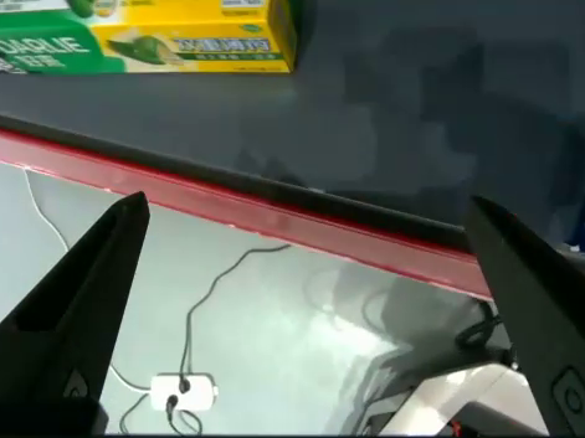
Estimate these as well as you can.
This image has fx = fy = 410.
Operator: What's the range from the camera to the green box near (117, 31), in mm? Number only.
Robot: 182
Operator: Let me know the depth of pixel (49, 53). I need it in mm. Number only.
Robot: 211
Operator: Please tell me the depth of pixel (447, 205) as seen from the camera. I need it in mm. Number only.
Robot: 188
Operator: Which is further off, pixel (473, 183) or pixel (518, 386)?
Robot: pixel (518, 386)
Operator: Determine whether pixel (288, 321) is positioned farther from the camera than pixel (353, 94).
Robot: yes
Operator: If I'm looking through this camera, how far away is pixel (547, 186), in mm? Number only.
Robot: 181
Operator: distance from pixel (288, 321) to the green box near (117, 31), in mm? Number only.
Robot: 967
